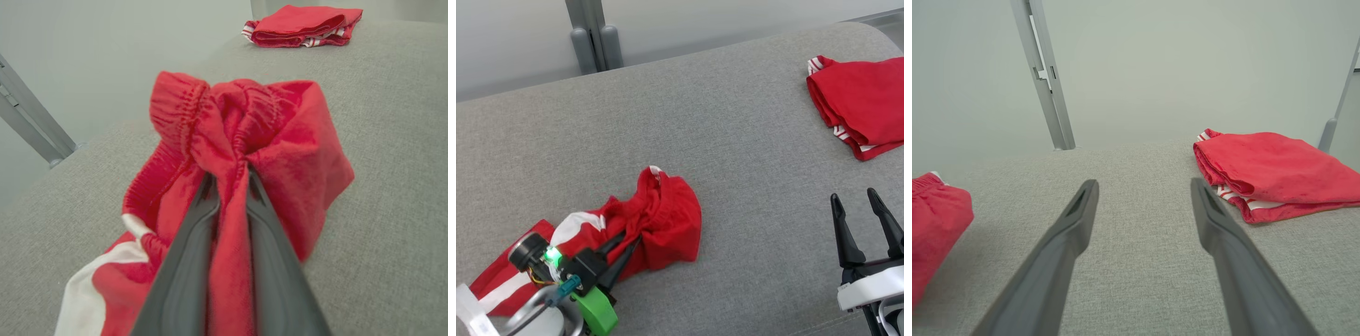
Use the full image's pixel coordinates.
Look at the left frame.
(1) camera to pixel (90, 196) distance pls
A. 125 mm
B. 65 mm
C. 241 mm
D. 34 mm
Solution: C
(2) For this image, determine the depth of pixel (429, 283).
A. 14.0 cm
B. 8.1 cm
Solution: A
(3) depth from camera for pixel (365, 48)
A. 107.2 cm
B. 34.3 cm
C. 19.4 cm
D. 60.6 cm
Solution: B
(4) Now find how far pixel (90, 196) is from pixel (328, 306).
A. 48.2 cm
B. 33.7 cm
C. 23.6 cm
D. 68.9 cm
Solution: C
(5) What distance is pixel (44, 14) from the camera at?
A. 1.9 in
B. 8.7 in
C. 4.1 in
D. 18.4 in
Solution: D
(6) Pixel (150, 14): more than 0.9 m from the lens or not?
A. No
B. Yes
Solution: A
